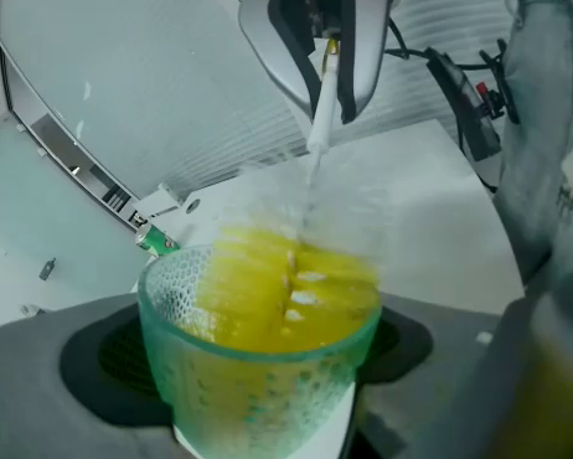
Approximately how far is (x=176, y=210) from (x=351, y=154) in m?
0.759

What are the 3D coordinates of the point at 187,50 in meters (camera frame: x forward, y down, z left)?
(0.289, -0.437, 0.229)

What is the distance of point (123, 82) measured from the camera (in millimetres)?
346

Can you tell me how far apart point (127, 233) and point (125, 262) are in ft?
1.026

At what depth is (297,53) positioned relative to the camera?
72 mm

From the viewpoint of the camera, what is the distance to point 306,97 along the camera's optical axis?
3.16 inches

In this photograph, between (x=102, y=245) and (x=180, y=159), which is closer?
(x=180, y=159)

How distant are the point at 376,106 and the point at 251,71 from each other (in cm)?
31.3

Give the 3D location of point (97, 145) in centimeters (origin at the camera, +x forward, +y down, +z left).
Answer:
(60.0, -39.8, 96.2)

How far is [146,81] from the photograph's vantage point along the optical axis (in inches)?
13.90

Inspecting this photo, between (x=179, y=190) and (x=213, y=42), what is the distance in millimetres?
687

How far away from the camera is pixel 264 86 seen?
1.210ft

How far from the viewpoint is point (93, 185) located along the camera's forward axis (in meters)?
3.881

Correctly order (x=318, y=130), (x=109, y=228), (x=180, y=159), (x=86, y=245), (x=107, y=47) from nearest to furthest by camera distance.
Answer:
1. (x=318, y=130)
2. (x=107, y=47)
3. (x=180, y=159)
4. (x=86, y=245)
5. (x=109, y=228)

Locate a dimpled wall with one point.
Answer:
(257, 395)

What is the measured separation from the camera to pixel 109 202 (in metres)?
1.430

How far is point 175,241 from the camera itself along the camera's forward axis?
0.516 metres

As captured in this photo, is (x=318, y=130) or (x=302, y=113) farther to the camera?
(x=302, y=113)
